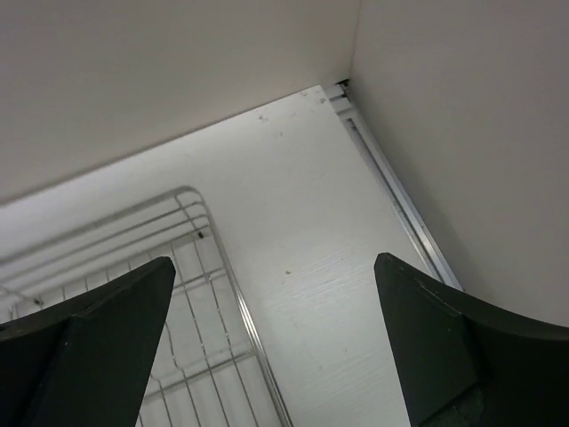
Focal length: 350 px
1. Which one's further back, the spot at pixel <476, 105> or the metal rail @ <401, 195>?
The metal rail @ <401, 195>.
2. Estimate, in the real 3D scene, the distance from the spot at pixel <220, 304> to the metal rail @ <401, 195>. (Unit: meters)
0.291m.
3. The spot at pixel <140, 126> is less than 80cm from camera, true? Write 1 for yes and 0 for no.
1
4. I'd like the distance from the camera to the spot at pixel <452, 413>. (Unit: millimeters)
81mm.
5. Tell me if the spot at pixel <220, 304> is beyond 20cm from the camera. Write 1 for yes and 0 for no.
1
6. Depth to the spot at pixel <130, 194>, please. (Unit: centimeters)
52.1cm.
